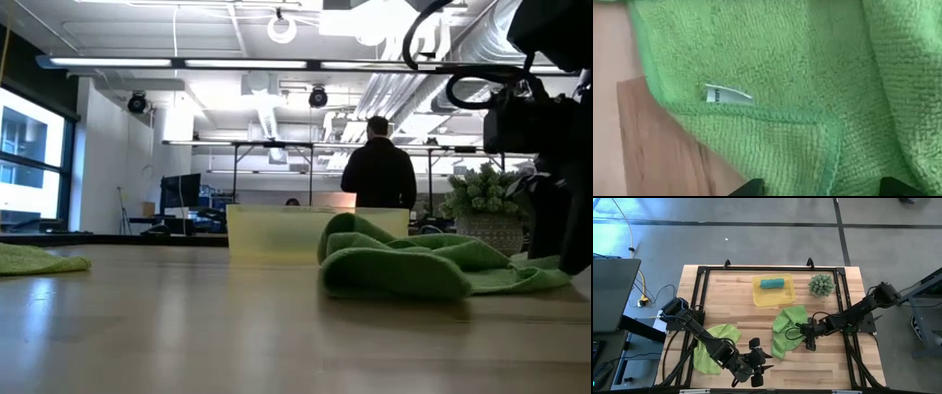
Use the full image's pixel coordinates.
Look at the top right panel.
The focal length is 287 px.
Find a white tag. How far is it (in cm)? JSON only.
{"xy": [725, 93], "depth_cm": 11.8}
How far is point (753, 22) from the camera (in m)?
0.122
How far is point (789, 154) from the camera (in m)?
0.110
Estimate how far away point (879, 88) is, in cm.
11.0
